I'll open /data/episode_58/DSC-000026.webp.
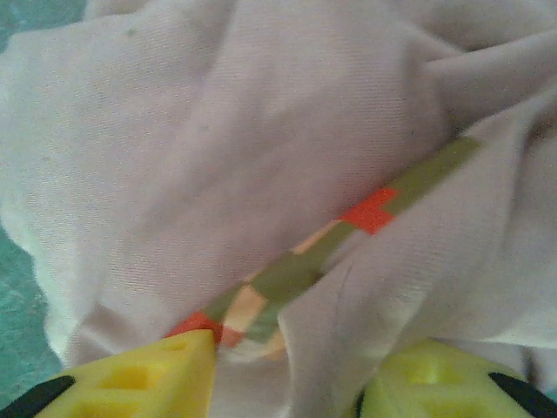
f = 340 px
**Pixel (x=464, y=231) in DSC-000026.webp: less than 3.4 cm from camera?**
nope

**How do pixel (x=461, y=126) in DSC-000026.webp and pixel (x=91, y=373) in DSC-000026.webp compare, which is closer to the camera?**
pixel (x=91, y=373) in DSC-000026.webp

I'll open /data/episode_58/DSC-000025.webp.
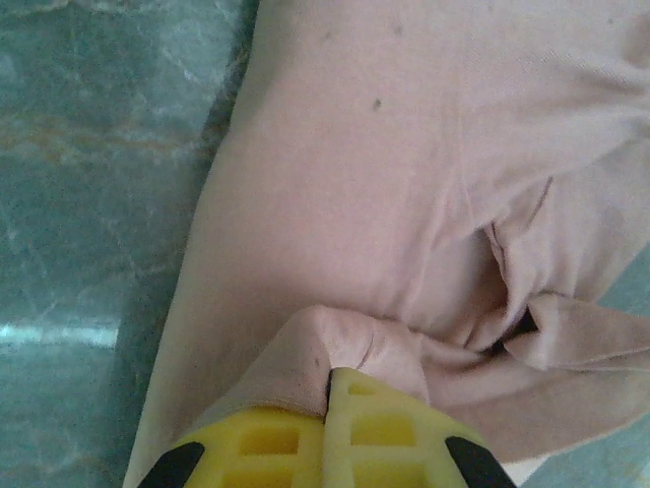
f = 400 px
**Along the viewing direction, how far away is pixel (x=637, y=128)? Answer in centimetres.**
14.9 cm

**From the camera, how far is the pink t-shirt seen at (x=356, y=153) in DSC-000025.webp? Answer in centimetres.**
11.3 cm

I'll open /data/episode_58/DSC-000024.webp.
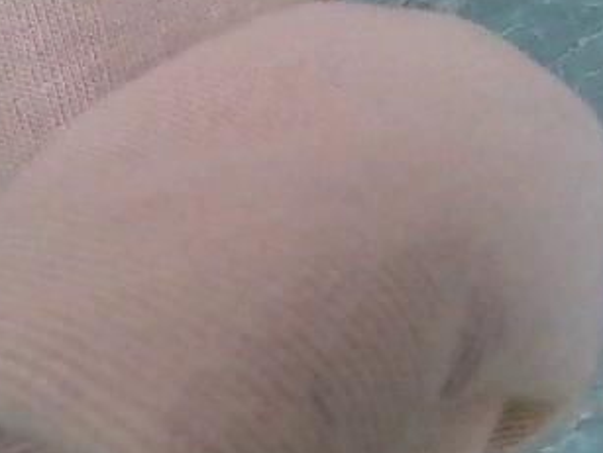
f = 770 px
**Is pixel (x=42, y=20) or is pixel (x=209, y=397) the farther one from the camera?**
pixel (x=42, y=20)

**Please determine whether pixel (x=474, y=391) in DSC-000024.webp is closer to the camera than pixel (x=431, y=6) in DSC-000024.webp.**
yep

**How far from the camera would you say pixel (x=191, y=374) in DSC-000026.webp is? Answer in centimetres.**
6.9 cm

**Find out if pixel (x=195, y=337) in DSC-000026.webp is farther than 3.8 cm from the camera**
yep

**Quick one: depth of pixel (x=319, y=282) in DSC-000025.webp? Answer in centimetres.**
12.4 cm

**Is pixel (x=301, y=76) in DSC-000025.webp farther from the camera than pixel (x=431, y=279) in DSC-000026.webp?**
yep

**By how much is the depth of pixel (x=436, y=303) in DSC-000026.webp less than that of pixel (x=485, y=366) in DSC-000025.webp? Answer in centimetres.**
9.3 cm

